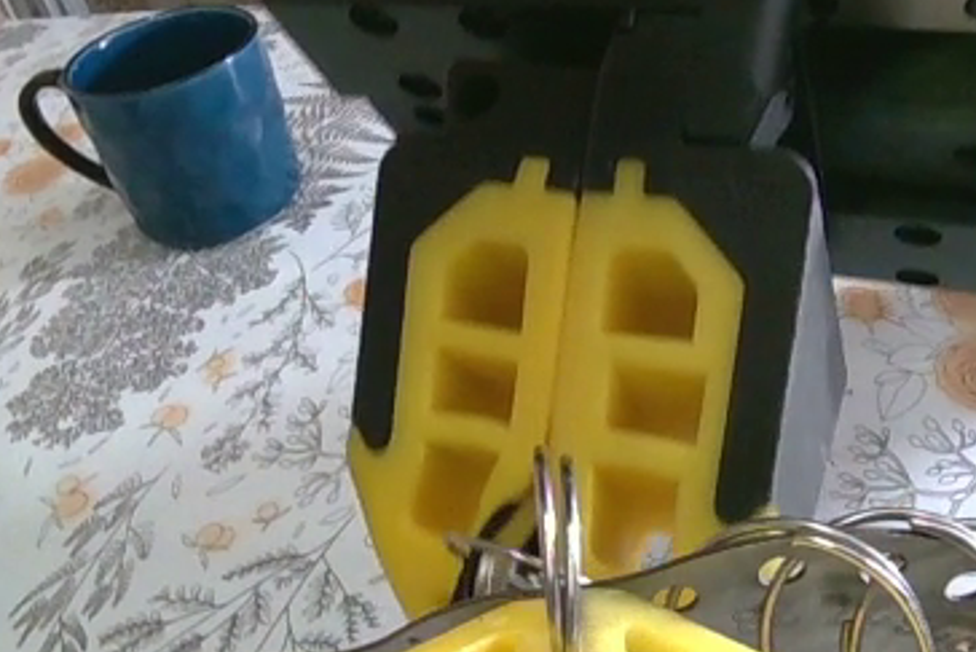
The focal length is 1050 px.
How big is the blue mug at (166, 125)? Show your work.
Actual span ~ 11.4 cm
Edge pixels: (118, 29), (224, 240)
Apparent span = sqrt((224 - 118)**2 + (240 - 29)**2) = 236 px
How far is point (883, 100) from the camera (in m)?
0.129
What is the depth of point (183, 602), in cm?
33.1
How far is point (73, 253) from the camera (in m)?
0.506
